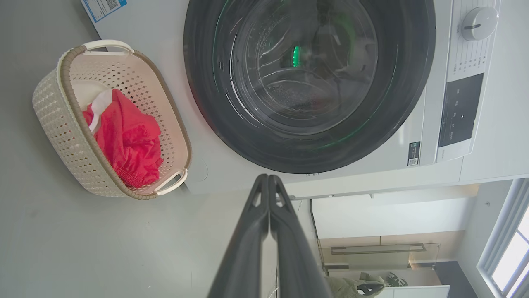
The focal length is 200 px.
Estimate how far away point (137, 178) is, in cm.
39.0
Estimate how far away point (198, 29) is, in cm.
34.6
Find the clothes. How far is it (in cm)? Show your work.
Pixel: (128, 141)
Edge pixels: (104, 92), (155, 181)
Span in the image = √((155 − 104)² + (181 − 92)²) = 103 px
Real span ≈ 21.3 cm
Distance = focal length × real span / span in the image = 200 × 21.3 / 103 = 41.4 cm
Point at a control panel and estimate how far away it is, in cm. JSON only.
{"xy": [459, 111], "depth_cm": 37.1}
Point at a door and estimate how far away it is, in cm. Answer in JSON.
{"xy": [405, 82], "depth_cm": 35.0}
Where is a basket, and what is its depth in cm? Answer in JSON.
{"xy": [61, 123], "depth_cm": 25.6}
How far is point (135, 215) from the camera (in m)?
0.465
